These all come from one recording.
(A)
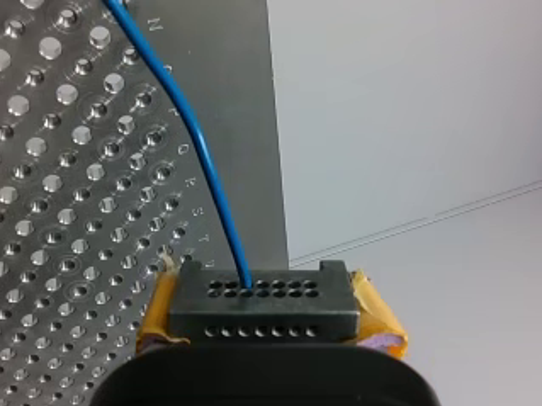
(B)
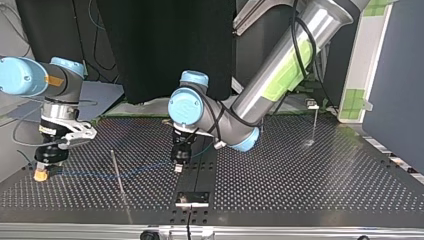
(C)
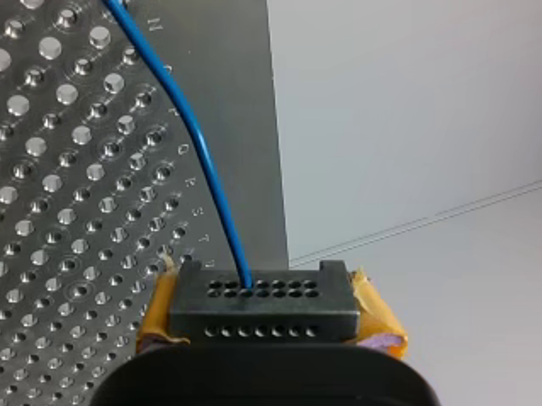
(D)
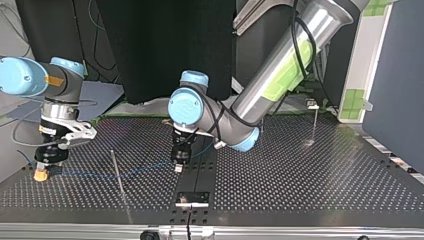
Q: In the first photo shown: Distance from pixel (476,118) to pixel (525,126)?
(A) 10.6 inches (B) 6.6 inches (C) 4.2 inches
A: (B) 6.6 inches
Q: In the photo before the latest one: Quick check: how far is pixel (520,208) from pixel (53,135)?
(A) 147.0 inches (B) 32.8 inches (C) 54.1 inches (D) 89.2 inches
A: (C) 54.1 inches
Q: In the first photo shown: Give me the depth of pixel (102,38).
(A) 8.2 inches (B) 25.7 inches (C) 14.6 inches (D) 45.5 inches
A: (A) 8.2 inches
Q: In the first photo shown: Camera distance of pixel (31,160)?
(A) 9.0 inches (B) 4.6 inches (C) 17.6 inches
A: (A) 9.0 inches
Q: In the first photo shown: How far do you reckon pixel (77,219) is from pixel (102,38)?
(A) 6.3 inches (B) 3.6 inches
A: (B) 3.6 inches
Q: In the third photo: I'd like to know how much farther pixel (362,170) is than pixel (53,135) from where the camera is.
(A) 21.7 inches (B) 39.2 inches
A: (B) 39.2 inches
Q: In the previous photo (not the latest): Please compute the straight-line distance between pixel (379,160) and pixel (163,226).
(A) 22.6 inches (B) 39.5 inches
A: (B) 39.5 inches
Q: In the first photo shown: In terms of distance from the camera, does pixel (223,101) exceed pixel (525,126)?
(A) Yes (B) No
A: (B) No
